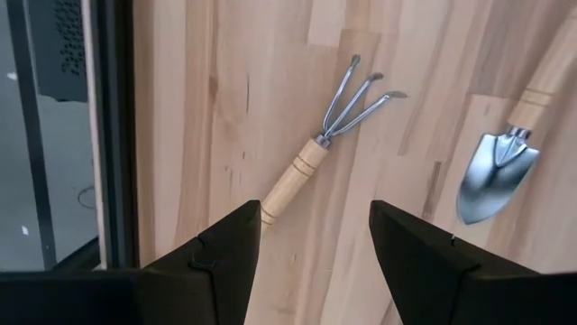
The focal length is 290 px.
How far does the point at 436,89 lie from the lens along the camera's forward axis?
202 millimetres

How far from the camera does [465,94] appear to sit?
7.89 inches

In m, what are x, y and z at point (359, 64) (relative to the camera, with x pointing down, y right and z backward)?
(-0.070, 0.048, -0.204)

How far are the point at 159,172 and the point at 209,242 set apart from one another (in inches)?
7.83

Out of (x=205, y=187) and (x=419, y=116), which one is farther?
(x=205, y=187)

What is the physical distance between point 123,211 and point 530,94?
0.318m

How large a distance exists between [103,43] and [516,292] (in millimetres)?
263

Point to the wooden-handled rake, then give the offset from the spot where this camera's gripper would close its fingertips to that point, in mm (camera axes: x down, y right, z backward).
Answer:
(311, 156), offset (-25, 5, -103)

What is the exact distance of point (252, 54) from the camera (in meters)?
0.212

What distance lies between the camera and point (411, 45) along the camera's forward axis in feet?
0.646

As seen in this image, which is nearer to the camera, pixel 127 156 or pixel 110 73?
pixel 110 73

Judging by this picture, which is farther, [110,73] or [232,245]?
[110,73]

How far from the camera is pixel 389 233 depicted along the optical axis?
0.089m

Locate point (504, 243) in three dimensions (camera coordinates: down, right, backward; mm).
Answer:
(61, 167, -225)

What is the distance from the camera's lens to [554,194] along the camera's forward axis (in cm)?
21.1

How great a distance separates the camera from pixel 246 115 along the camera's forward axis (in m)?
0.225

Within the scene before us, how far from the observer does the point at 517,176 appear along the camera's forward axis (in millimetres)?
197

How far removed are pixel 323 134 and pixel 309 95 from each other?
0.030 metres
